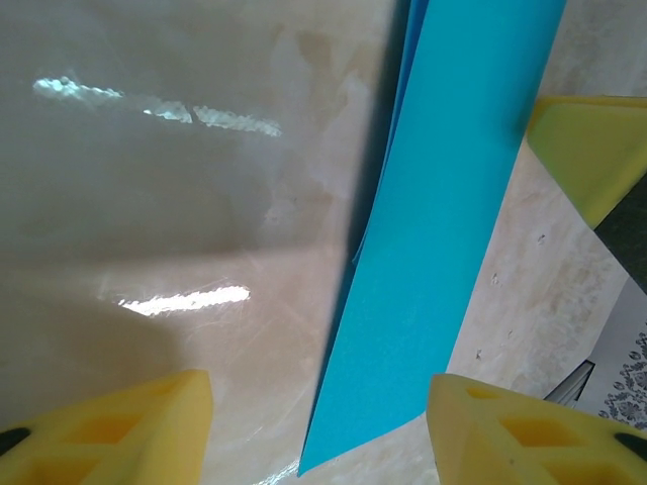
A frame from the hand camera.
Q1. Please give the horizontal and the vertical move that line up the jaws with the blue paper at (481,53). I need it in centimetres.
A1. Go 5.2 centimeters right and 7.2 centimeters up.

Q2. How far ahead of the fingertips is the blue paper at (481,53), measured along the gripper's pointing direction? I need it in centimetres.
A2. Still 7.5 centimeters.

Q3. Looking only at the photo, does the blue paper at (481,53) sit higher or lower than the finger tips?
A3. The blue paper at (481,53) is higher in the photo.

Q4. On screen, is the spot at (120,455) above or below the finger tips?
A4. The spot at (120,455) appears below the finger tips in the photo.

